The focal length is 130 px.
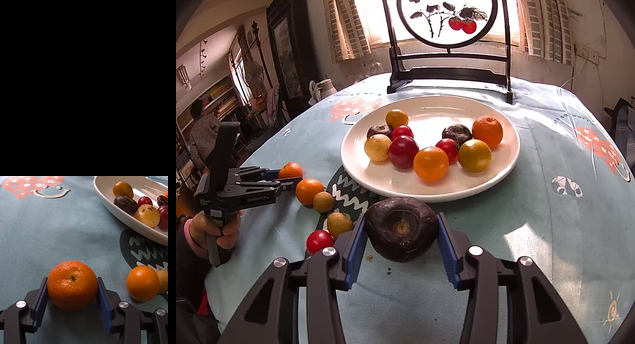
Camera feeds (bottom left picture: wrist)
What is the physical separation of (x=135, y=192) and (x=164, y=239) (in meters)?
0.183

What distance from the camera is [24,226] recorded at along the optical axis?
0.535ft

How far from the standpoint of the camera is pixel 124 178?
10.75 inches

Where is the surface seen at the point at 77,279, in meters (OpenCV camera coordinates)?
(-0.005, 0.015, 0.099)

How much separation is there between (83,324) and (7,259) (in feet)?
0.359

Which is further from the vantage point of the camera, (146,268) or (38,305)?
(146,268)

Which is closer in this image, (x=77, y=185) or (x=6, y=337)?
(x=6, y=337)

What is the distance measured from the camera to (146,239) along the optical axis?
7.01 inches

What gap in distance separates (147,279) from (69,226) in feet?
0.397

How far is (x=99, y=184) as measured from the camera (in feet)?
0.719

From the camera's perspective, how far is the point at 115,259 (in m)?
0.155

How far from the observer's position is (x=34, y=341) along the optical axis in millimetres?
92

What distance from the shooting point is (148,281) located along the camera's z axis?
109mm

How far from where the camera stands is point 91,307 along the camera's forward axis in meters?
0.119

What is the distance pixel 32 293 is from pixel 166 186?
0.529m

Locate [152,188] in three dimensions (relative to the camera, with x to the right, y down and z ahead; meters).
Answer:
(0.196, -0.189, 0.281)

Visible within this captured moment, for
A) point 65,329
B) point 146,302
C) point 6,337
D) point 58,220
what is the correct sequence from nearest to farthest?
point 6,337
point 65,329
point 146,302
point 58,220

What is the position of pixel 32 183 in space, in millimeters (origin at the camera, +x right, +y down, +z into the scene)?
(-116, -174, 240)

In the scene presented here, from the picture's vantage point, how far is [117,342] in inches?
3.94

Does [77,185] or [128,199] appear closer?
[128,199]

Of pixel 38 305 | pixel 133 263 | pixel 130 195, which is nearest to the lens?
pixel 38 305

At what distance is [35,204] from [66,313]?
7.04 inches

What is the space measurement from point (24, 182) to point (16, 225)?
160 mm
